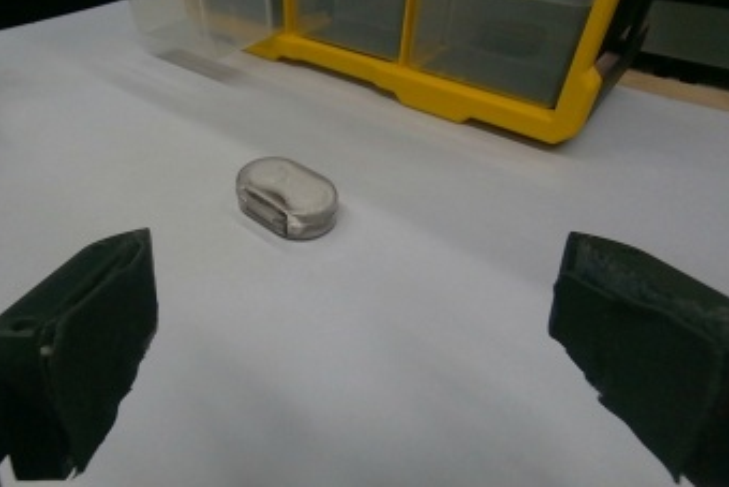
> I need the length of the small oval metal tin. (Unit: millimeters)
64 mm.
> Estimate depth: the small oval metal tin. (Unit: millimeters)
256 mm.
